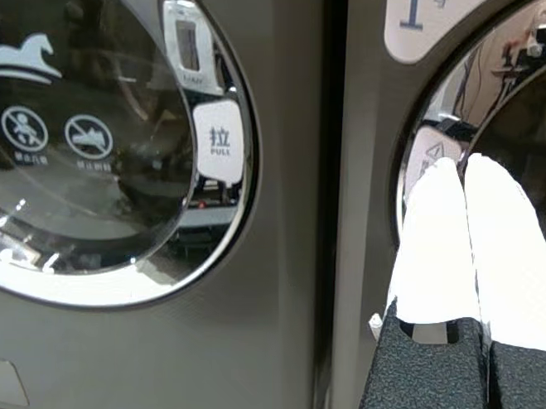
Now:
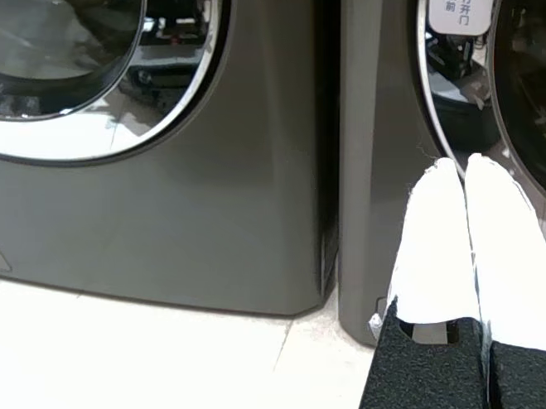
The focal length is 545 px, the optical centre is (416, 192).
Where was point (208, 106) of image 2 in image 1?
[233, 259]
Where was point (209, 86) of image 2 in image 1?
[235, 243]
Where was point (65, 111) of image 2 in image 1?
[118, 265]
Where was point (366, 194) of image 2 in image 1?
[356, 333]
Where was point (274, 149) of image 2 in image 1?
[281, 296]
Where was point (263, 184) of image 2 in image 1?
[270, 325]
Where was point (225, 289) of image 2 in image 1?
out of view
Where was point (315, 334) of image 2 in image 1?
out of view
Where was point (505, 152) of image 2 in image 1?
hidden
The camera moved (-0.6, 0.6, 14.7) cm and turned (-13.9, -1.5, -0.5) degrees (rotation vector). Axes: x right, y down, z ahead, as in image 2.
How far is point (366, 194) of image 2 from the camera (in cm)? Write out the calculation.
Match in image 1: (356, 333)
Lens distortion: small
Without the rotation = (356, 333) rotated by (13.9, 1.5, 0.5) degrees = (372, 197)
Parallax in x = 372 - 366 = 6 px, too small to triangulate
Estimated depth: about 59.9 cm
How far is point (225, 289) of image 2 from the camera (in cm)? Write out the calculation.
Match in image 1: out of view, so can't triangulate
Estimated depth: about 78.2 cm
